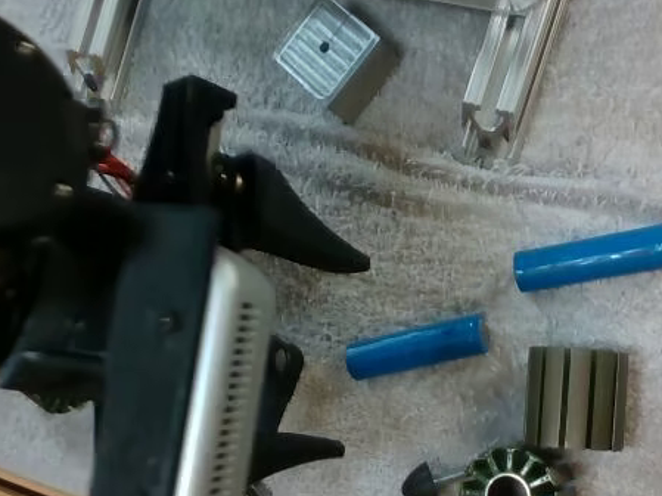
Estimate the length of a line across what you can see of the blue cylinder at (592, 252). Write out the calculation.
Physical size ≈ 1.7 cm
Opposite edges: (589, 237), (597, 278)
Size in the image = √((597 − 589)² + (278 − 237)²) = 42 px
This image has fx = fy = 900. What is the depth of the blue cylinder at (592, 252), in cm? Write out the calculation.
Distance = focal length × physical size / size in the image = 900 × 1.7 / 42 = 36.4 cm
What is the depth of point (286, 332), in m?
0.44
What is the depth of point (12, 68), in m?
0.20
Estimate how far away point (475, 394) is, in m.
0.40
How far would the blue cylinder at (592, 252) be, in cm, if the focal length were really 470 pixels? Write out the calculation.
Distance = focal length × physical size / size in the image = 470 × 1.7 / 42 = 19.0 cm
